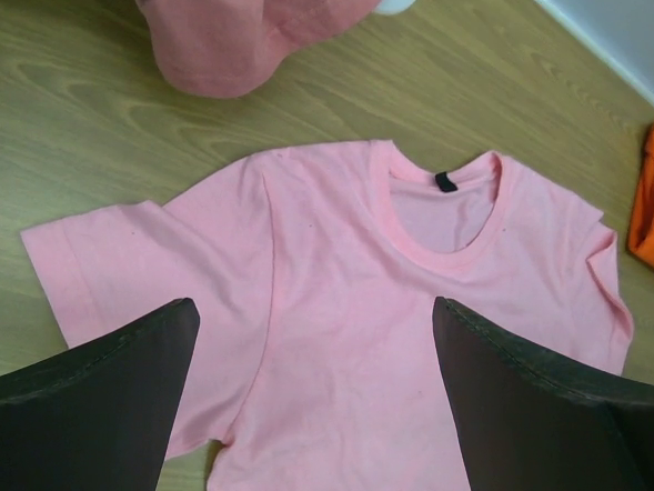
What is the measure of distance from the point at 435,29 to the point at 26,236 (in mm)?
385

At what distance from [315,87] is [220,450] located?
288 mm

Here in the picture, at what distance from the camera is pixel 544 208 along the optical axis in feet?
1.568

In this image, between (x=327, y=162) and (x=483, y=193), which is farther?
(x=483, y=193)

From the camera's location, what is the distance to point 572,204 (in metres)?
0.501

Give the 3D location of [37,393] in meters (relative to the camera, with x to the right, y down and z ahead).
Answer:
(-0.049, 0.025, 0.073)

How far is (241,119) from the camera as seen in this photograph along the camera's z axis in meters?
0.327

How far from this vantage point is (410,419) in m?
0.381

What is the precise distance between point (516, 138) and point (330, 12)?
296mm

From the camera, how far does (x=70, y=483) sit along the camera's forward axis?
79 millimetres

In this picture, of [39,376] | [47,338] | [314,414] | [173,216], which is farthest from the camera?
[314,414]

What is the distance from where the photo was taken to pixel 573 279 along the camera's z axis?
496mm

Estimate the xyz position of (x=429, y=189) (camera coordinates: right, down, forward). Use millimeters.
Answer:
(95, -52, 405)

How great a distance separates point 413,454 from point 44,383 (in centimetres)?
36.6

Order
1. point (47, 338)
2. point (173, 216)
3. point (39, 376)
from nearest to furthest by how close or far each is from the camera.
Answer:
point (39, 376) < point (47, 338) < point (173, 216)

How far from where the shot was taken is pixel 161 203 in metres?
0.298

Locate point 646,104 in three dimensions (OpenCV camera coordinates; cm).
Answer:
(43.7, -19.2, 58.8)

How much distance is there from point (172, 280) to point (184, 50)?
14.6cm

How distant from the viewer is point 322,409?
0.343 meters

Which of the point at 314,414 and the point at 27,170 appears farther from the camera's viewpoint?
the point at 314,414

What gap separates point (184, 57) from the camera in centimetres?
23.6

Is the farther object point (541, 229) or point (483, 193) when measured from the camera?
point (541, 229)

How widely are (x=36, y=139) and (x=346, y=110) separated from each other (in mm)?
225
